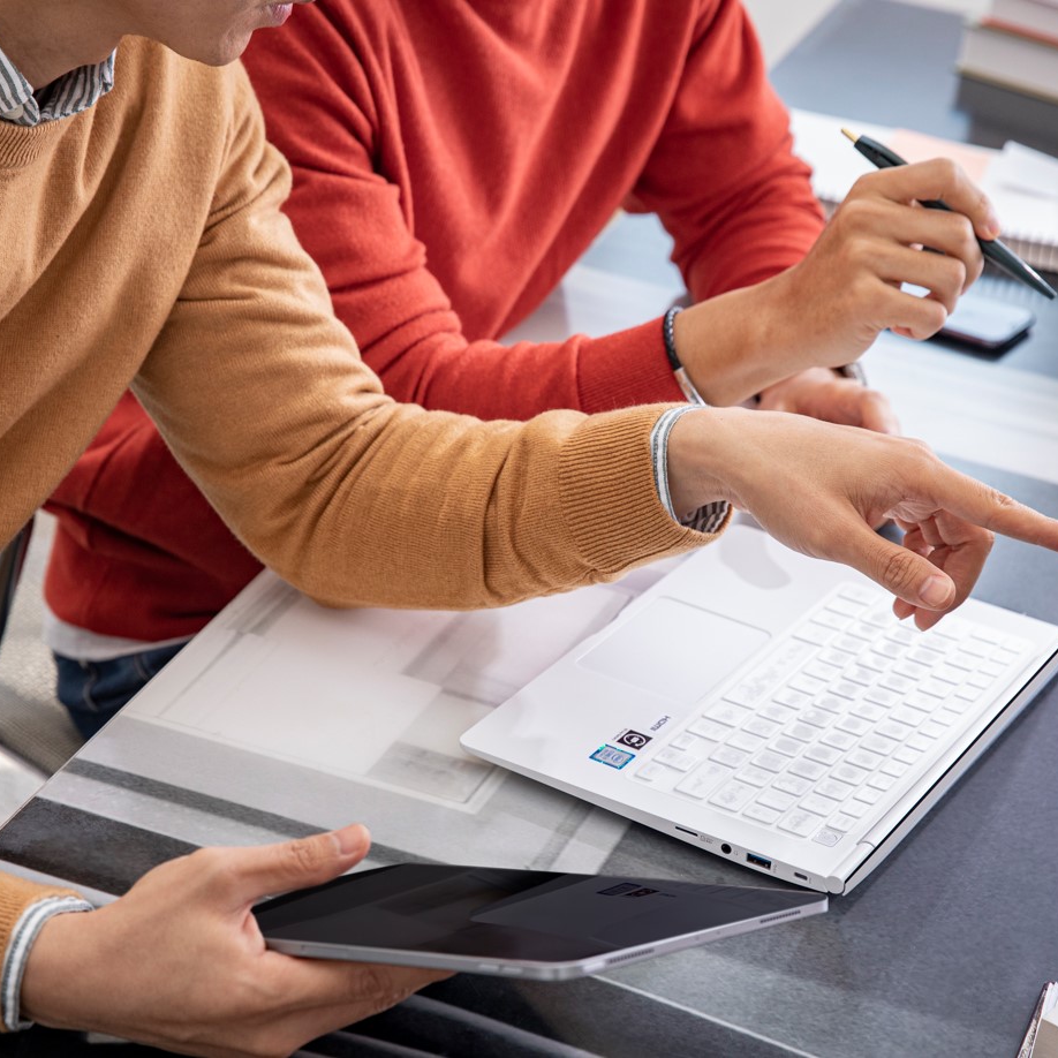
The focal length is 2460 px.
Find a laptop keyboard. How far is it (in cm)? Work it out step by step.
Location: (834, 717)
Edges: (636, 779), (1018, 637)
Apparent size = sqrt((1018 - 636)^2 + (779 - 637)^2) = 408 px
True size: about 16.7 cm
Depth = focal length * true size / apparent size = 2460 * 16.7 / 408 = 100.7 cm
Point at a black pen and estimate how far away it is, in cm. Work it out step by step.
Location: (988, 244)
Edges: (844, 129), (1053, 297)
Apparent size = sqrt((1053 - 844)^2 + (297 - 129)^2) = 268 px
True size: about 12.8 cm
Depth = focal length * true size / apparent size = 2460 * 12.8 / 268 = 117.5 cm
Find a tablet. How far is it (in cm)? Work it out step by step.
Location: (514, 919)
Edges: (261, 924), (823, 909)
Apparent size = sqrt((823 - 261)^2 + (924 - 909)^2) = 562 px
True size: about 19.6 cm
Depth = focal length * true size / apparent size = 2460 * 19.6 / 562 = 85.8 cm
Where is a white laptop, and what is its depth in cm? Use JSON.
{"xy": [788, 707], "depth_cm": 101.7}
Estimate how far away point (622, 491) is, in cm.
103.8
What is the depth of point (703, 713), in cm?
101.2
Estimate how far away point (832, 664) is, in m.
1.04
